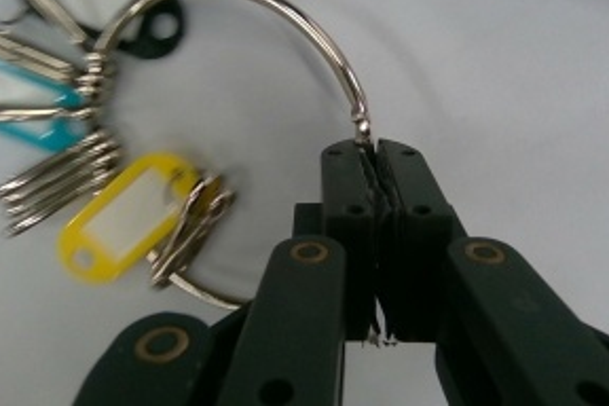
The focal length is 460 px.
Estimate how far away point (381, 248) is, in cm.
8.6
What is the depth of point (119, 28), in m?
0.128
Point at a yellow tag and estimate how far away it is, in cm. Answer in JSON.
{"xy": [123, 223], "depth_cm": 13.2}
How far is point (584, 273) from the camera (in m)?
0.136
